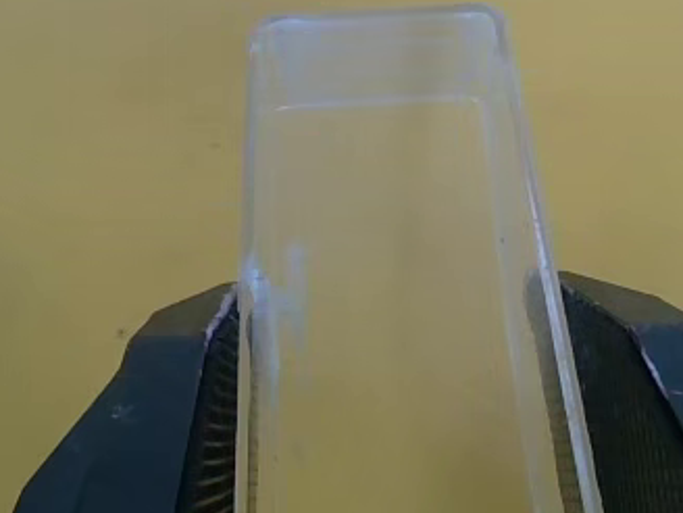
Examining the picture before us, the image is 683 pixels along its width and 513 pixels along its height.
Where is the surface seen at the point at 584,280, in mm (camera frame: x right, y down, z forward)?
(27, 3, 92)

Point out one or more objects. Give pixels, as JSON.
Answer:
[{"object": "clear cover", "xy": [394, 361]}]

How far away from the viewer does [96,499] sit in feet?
0.203

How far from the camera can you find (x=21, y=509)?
62mm

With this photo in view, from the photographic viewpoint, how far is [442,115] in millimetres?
128

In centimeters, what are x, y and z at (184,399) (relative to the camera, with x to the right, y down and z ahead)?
(-1.3, 1.2, 6.9)

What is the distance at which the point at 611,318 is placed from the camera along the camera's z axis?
0.261 ft

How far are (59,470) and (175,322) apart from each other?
0.066 feet

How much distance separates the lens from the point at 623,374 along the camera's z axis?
0.248 ft

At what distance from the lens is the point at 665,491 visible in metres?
0.067

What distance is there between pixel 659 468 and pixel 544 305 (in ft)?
0.088

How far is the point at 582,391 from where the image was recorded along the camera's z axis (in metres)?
0.086

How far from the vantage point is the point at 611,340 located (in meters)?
0.079
